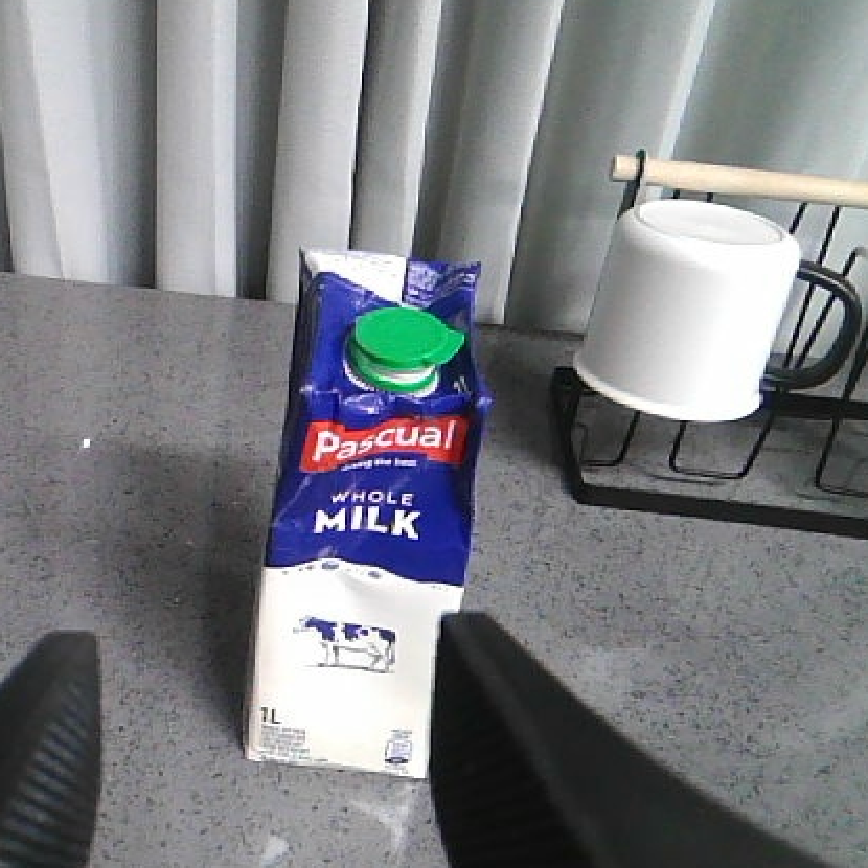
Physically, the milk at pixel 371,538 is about 20.5 centimeters in length.
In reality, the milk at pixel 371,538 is 6.8 centimeters wide.
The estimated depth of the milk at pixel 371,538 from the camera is 35.8 centimeters.
